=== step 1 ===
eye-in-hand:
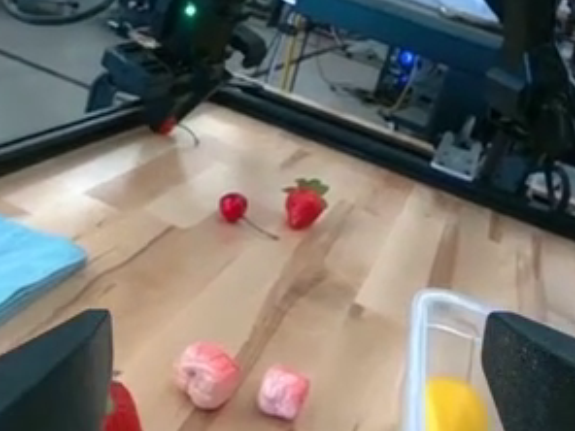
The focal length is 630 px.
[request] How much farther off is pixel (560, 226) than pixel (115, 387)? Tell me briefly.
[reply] From the camera, pixel (560, 226) is more distant than pixel (115, 387) by 19.0 inches.
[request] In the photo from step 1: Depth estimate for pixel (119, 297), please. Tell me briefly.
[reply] Pixel (119, 297) lies at roughly 14.9 inches from the camera.
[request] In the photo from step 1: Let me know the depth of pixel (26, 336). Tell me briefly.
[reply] Measured from the camera, pixel (26, 336) is 12.7 inches away.
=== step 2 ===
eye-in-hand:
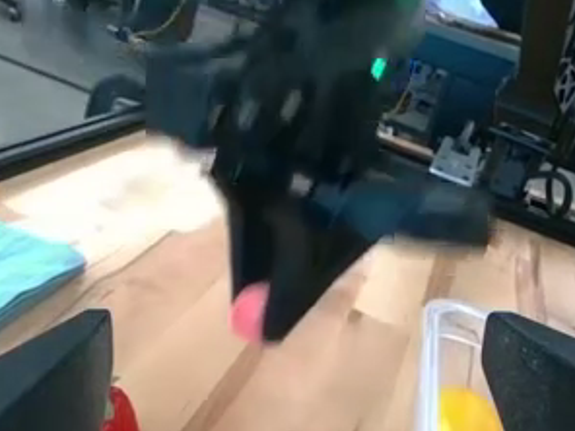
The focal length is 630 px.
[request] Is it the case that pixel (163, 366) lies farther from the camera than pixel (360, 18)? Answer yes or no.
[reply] Yes
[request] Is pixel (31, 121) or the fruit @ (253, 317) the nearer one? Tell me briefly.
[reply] Of pixel (31, 121) and the fruit @ (253, 317), the camera is closer to the fruit @ (253, 317).
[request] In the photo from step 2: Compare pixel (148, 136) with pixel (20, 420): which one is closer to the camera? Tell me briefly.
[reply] Between pixel (148, 136) and pixel (20, 420), the one more in the foreground is pixel (20, 420).
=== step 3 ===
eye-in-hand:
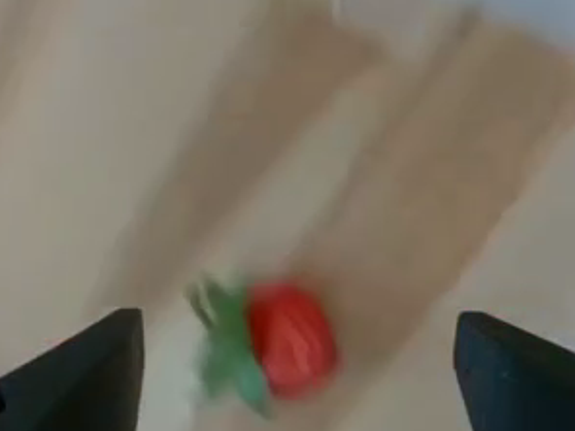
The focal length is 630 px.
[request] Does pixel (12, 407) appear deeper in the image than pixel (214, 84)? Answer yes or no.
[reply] No
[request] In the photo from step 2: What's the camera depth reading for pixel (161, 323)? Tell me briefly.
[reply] Relative to the camera, pixel (161, 323) sits at a depth of 14.8 inches.
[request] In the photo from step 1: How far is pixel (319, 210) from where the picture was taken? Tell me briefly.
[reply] Pixel (319, 210) is at a depth of 22.1 inches.
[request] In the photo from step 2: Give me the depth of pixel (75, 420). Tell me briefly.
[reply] The distance from the camera to pixel (75, 420) is 3.3 inches.
